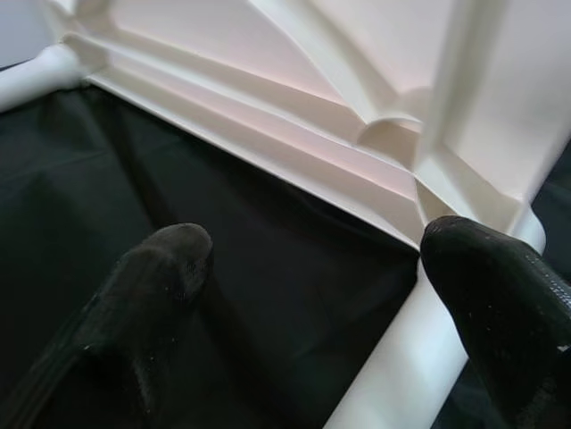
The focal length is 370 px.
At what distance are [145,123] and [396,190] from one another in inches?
9.40

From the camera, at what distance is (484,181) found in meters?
0.188

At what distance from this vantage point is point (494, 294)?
0.070 m

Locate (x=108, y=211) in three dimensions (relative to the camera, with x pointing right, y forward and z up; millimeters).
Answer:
(-128, 256, 1)

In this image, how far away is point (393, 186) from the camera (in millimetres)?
223

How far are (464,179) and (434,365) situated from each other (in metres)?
0.092

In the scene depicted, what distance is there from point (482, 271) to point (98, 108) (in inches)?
14.95

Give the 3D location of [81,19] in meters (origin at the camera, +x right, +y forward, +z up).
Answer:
(-0.194, 0.337, 0.181)

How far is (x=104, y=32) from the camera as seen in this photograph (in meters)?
0.337

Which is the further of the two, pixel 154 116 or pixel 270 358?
pixel 154 116

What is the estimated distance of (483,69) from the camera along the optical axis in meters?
0.153

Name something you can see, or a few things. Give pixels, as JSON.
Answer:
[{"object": "ribbed underside", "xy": [295, 107]}]

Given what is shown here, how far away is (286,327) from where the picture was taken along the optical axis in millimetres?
189

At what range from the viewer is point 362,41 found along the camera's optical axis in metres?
0.172

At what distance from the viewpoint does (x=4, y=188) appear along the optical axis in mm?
279

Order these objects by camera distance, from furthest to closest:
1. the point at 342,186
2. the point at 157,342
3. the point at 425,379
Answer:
the point at 342,186, the point at 425,379, the point at 157,342

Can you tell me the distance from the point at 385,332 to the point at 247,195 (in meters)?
0.134

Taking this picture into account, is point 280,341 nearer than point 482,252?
No
